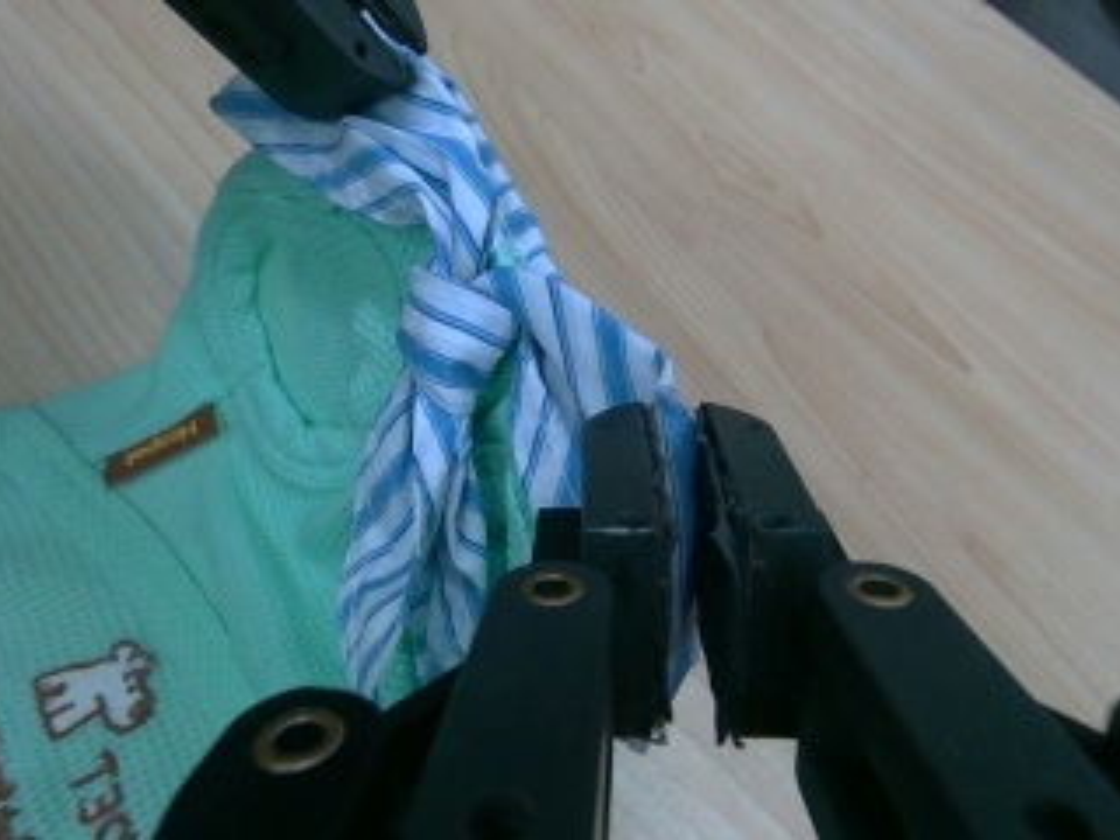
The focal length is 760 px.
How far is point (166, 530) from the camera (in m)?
0.194
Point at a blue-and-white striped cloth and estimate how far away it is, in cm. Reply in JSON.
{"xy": [400, 162], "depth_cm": 13.2}
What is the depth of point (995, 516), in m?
0.240
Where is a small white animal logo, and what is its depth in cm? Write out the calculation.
Location: (92, 691)
Edge pixels: (36, 692), (148, 686)
Size in the image = sqrt((148 - 36)^2 + (692 - 686)^2) = 112 px
Physical size: about 2.5 cm
Depth = focal length * physical size / size in the image = 760 * 2.5 / 112 = 17.0 cm
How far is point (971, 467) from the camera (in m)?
0.247
